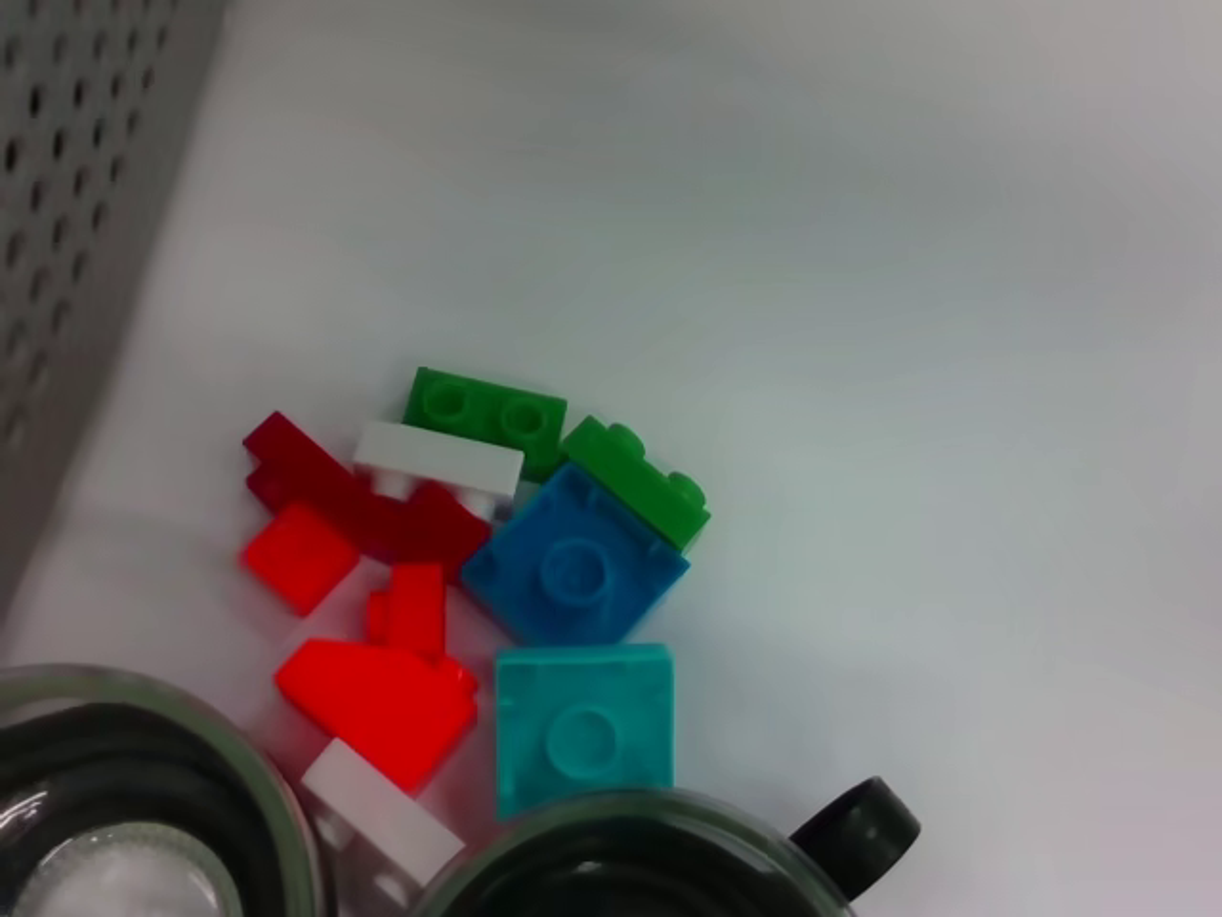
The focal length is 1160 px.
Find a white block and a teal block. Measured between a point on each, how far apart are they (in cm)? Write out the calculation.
White block: at (436, 461), depth: about 22.3 cm
Teal block: at (587, 726), depth: about 20.5 cm
Difference across the image: about 5.5 cm
Depth difference = 22.3 - 20.5 = 1.8 cm
Straight-line distance = sqrt(difference across the image^2 + depth difference^2) = sqrt(5.5^2 + 1.8^2) = 5.8 cm
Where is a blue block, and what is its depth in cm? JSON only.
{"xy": [575, 558], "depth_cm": 22.4}
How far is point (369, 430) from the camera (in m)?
0.224
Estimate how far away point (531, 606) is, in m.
0.220
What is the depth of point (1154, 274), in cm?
27.0
